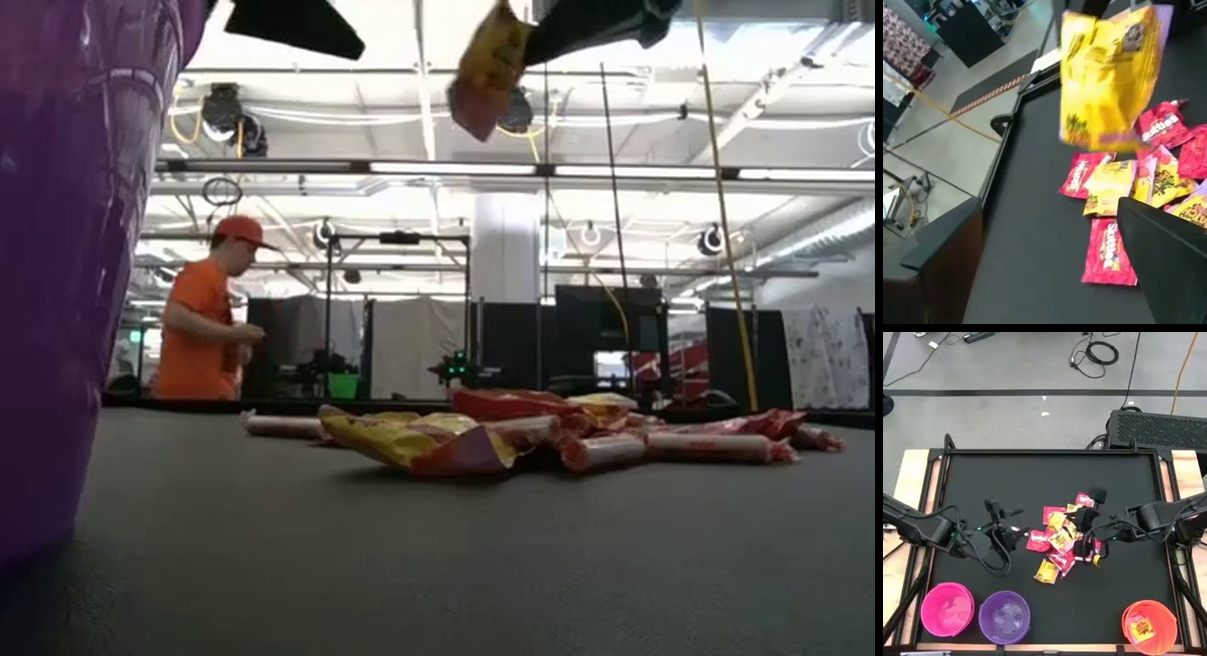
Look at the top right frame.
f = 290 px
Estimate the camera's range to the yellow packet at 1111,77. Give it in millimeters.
About 161 millimeters.
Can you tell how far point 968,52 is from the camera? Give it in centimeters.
About 409.5 centimeters.
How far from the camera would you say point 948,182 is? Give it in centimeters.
About 257.5 centimeters.
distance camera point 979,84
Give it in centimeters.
About 365.5 centimeters.
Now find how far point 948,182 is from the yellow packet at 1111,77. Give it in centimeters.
About 259.1 centimeters.
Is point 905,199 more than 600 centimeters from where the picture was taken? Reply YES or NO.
NO.
